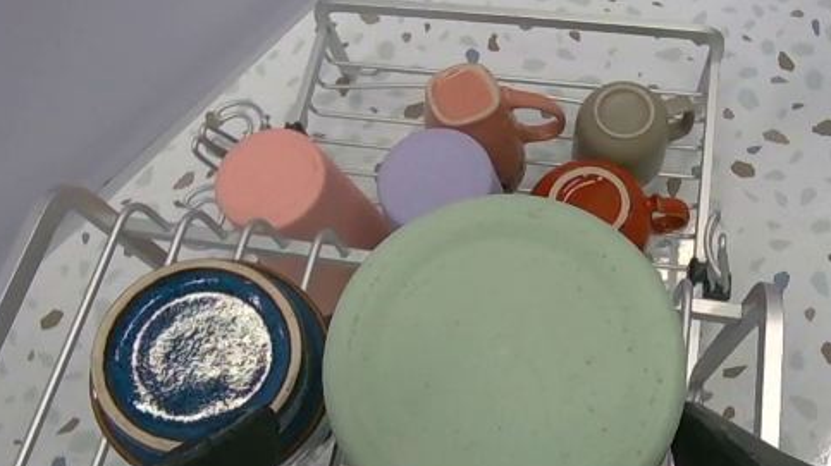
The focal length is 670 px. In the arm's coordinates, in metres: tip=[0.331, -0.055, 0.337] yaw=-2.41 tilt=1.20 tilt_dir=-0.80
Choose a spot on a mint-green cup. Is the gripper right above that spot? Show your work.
Mint-green cup: pixel (501, 370)
Going straight down, the gripper lands at: (474, 415)
Error right in the image ~ 0.009 m
Error up in the image ~ 0.000 m
Image right, in the arm's axes = (cos(yaw), sin(yaw)) = (cos(-2.41), sin(-2.41)) = (-0.744, -0.668)
Image up, in the arm's axes = (-sin(yaw), cos(yaw)) = (0.668, -0.744)
Move = error right * image right + error up * image up = 0.009 * (-0.744, -0.668) + 0.000 * (0.668, -0.744) = (-0.007, -0.006) m
Target = tip + move = (0.331, -0.055) + (-0.007, -0.006) = (0.324, -0.061) m
Length of the move = sqrt((-0.007)**2 + (-0.006)**2) = 0.009 m
Lined up (within 0.02 m)? 0.009 < 0.02, so yes
